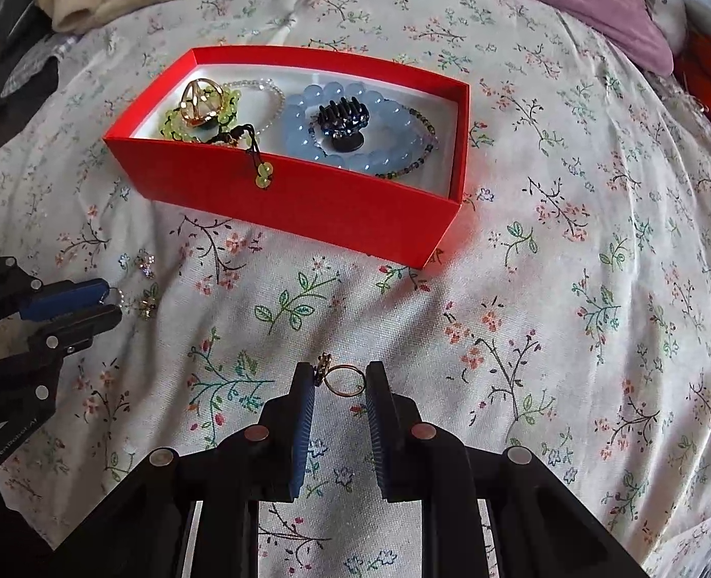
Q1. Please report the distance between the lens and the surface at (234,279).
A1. Roughly 15.4 centimeters from the viewpoint.

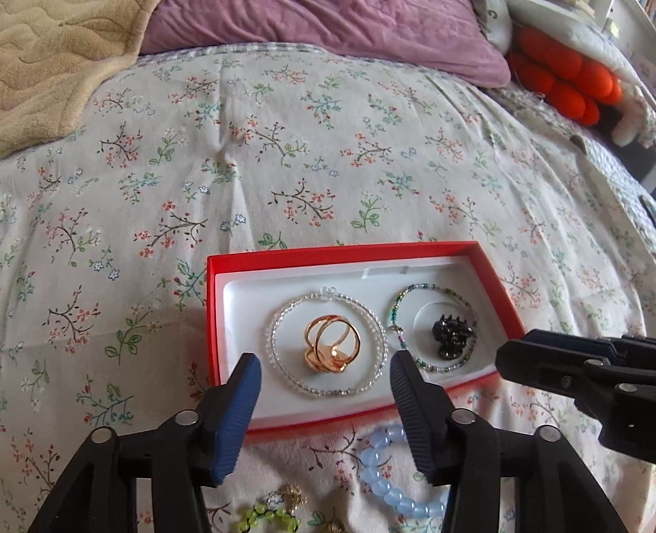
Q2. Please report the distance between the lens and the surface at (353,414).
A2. Roughly 12.0 centimeters from the viewpoint.

